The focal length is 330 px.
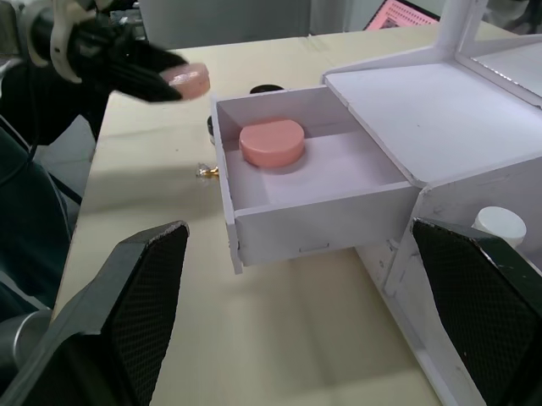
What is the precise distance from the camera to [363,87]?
27.4cm

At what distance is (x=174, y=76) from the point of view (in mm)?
308

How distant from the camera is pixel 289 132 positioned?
10.71 inches

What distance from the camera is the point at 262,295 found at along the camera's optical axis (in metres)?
0.27

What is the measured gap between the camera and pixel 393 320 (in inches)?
9.73

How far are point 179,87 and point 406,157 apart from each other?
21.0cm

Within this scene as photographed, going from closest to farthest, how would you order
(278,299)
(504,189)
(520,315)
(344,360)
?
(520,315), (504,189), (344,360), (278,299)

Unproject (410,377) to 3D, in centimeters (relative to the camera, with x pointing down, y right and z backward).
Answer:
(11.5, 9.2, -21.7)

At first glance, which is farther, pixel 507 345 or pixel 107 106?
pixel 107 106

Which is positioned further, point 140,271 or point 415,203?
point 415,203

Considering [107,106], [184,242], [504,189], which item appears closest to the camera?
[184,242]

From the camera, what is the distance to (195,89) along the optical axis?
1.021ft

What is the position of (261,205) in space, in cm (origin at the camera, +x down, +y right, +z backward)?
(0.2, -0.7, -23.1)

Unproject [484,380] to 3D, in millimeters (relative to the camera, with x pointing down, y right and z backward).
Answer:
(38, 46, -70)

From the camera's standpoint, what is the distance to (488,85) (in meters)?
0.27

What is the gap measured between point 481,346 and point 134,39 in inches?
13.71

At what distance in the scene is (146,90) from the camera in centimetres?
29.6

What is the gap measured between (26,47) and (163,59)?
0.396 feet

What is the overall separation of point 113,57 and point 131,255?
27.8 centimetres

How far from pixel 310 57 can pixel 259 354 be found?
22.75 inches

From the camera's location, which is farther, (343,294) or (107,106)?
(107,106)

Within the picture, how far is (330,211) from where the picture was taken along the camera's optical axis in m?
0.18

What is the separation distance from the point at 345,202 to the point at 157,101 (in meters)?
0.22
